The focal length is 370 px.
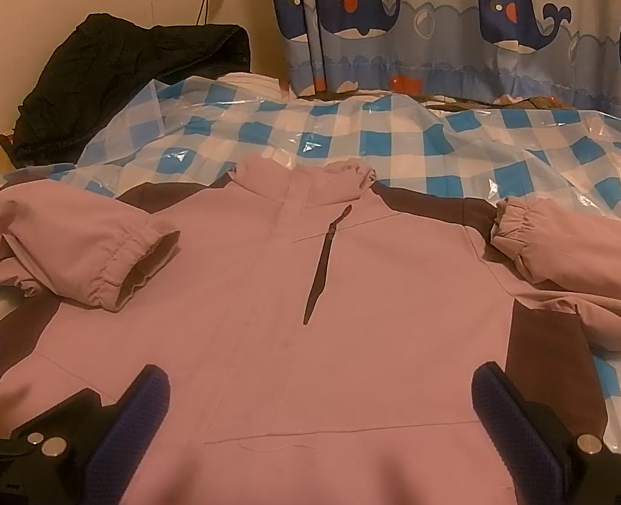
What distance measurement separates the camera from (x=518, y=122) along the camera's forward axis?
1.934 ft

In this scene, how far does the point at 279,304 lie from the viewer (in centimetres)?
31.4

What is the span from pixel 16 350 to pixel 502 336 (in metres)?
0.43

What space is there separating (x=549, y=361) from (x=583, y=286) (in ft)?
0.29

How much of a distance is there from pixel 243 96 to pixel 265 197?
1.249ft

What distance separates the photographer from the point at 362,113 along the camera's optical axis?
0.66 metres

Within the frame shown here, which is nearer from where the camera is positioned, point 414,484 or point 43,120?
point 414,484

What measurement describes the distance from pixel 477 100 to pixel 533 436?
94.3 cm

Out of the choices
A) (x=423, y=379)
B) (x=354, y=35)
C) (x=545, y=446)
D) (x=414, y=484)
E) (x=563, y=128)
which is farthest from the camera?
(x=354, y=35)

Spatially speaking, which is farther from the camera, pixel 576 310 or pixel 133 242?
pixel 133 242

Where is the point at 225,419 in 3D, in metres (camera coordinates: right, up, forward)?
(-0.054, -0.104, 0.209)

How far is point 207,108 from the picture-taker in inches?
27.05

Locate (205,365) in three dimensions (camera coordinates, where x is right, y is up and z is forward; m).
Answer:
(-0.077, -0.082, 0.254)

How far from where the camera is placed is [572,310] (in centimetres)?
23.2

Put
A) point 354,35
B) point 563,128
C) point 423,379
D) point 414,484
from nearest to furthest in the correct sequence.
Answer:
point 414,484 → point 423,379 → point 563,128 → point 354,35

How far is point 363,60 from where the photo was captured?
0.89 m

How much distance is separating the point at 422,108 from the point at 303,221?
362 mm

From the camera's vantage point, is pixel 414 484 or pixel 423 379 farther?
pixel 423 379

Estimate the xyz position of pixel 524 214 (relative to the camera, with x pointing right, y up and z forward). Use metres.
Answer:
(0.209, 0.039, 0.316)

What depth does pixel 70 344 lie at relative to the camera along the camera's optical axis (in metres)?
0.27

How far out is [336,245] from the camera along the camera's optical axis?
0.39m

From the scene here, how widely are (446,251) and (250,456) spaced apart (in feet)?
0.85

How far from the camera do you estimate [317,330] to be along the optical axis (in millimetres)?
278
